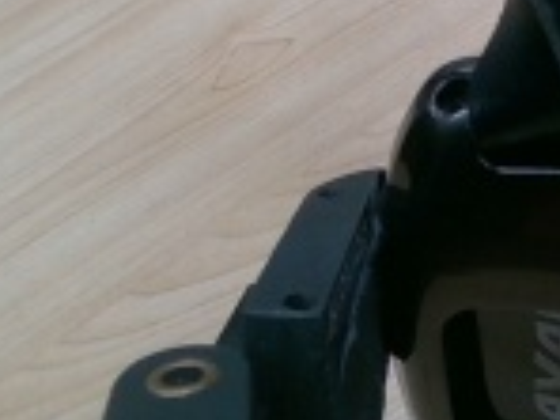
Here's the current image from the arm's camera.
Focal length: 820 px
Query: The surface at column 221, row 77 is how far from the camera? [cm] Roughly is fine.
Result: Around 29 cm.
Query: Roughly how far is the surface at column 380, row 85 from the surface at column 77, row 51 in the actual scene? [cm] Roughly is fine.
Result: Around 11 cm.
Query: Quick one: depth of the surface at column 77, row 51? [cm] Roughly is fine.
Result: Around 31 cm.
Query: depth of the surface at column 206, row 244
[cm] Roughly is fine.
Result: Around 26 cm.
